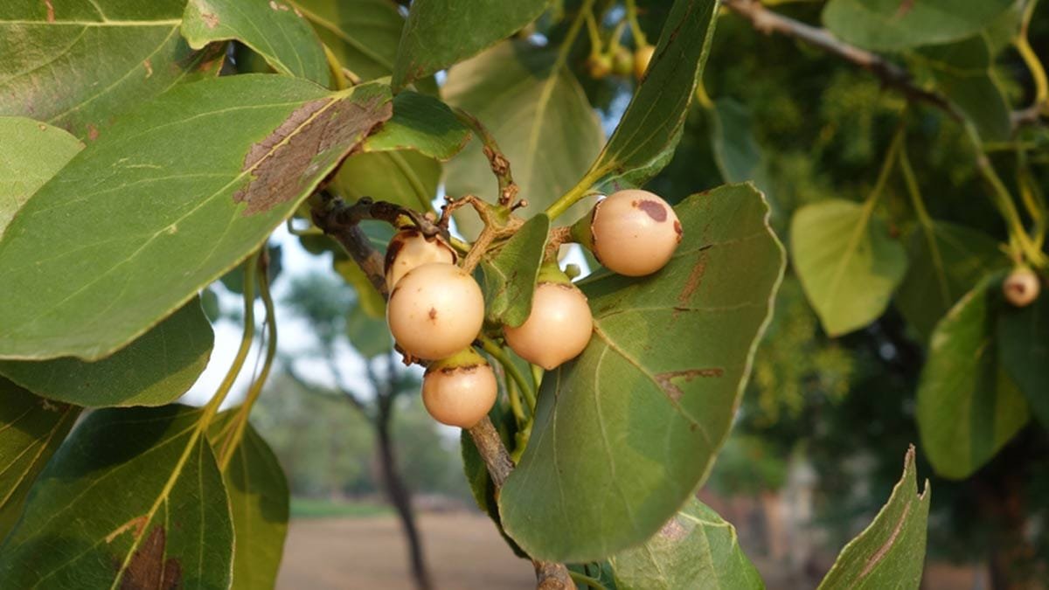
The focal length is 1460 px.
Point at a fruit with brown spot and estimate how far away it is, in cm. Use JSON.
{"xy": [435, 311], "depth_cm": 27.0}
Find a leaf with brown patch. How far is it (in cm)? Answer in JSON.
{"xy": [647, 385], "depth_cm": 26.5}
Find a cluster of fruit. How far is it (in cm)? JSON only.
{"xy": [552, 319], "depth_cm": 27.7}
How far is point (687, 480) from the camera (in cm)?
24.5
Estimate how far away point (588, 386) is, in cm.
27.9
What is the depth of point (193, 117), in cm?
28.9
